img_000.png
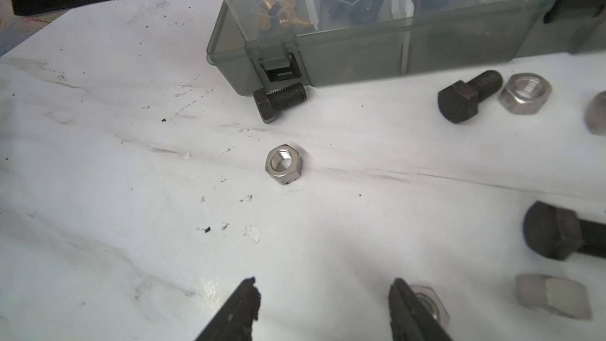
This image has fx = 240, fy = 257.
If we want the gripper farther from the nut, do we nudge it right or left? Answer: left
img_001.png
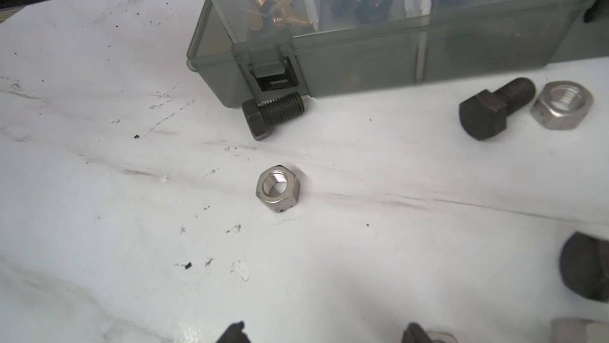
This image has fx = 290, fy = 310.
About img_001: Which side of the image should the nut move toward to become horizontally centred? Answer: left
